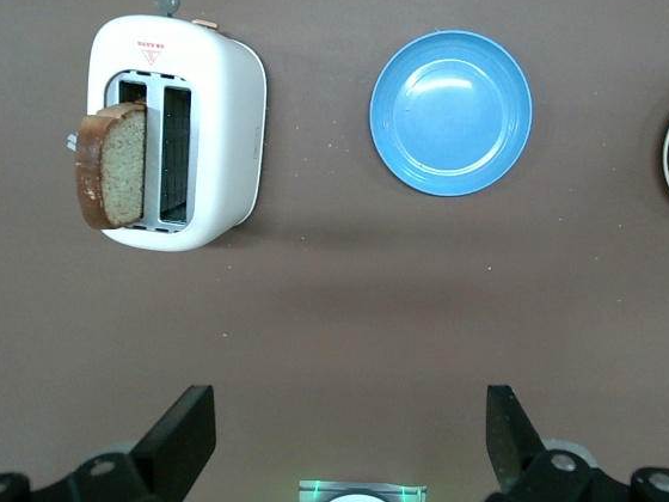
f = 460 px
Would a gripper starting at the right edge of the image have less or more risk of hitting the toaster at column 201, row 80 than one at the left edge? less
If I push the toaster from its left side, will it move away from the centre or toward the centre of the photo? toward the centre
